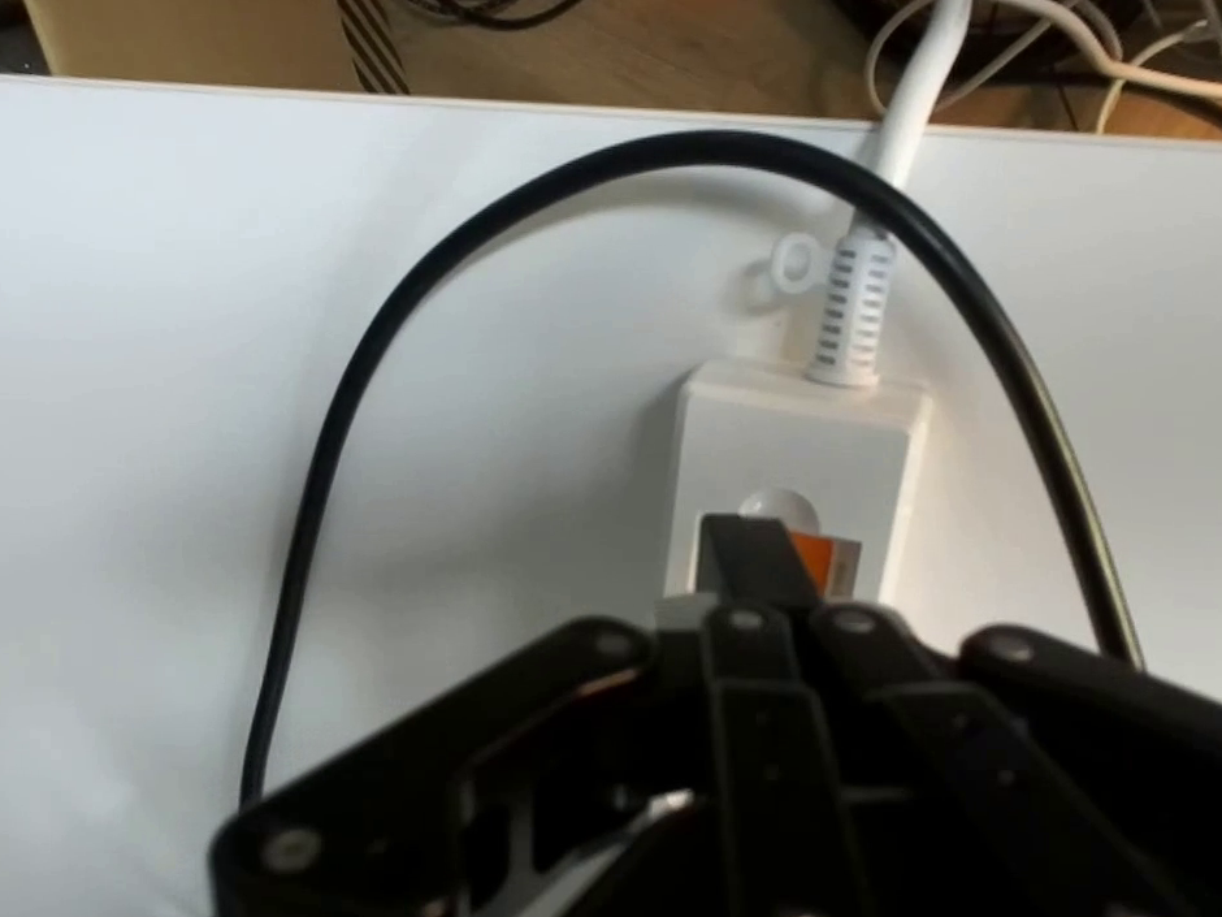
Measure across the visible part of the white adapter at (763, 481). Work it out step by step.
Physical size: about 4.8 cm
Edges: (675, 475), (912, 492)
Apparent size = sqrt((912 - 675)^2 + (492 - 475)^2) = 238 px
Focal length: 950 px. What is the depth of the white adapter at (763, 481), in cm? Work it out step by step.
Distance = focal length * physical size / apparent size = 950 * 4.8 / 238 = 19.2 cm
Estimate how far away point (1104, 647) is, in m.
0.186
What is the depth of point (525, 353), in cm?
24.4
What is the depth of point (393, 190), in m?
0.245
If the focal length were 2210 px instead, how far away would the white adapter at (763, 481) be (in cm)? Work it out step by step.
Distance = focal length * physical size / apparent size = 2210 * 4.8 / 238 = 44.6 cm
